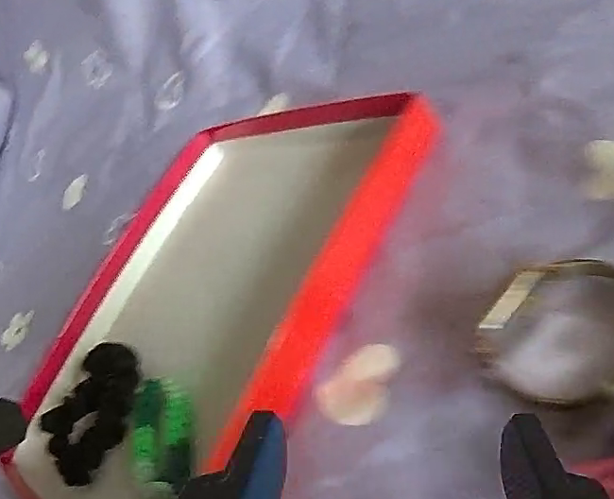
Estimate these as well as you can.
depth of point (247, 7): 49.5 centimetres.
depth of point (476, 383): 19.7 centimetres.
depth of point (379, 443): 20.5 centimetres.
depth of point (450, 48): 32.7 centimetres.
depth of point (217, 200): 40.9 centimetres.
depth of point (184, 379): 30.7 centimetres.
